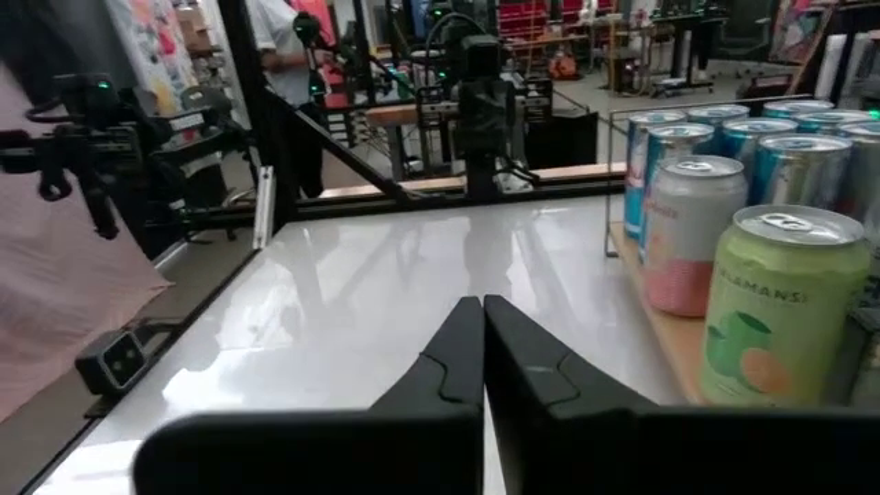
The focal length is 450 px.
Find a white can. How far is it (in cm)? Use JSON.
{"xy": [697, 187], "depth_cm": 32.4}
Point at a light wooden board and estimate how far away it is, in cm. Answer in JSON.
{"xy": [677, 330], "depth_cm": 35.7}
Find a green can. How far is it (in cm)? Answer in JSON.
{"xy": [792, 259], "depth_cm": 22.5}
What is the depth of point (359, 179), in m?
0.892
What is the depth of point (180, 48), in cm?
293.4
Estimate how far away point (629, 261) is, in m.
0.459
